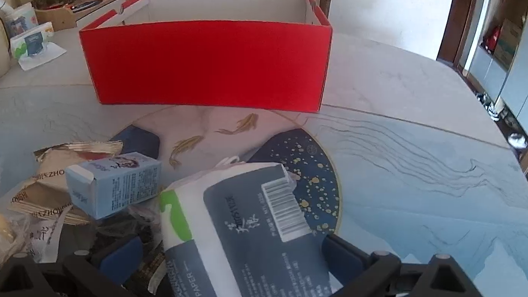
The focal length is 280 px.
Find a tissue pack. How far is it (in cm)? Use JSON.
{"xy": [240, 234], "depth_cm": 14.2}
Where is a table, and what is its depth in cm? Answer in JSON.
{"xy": [411, 154], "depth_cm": 26.9}
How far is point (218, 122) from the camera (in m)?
0.31
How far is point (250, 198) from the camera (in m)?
0.15
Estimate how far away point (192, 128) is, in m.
0.30
